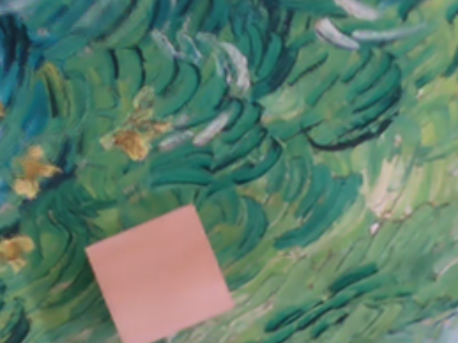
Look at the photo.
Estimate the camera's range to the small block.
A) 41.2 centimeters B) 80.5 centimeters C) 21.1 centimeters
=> A)
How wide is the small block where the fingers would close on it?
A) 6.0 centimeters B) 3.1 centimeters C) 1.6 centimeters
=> A)
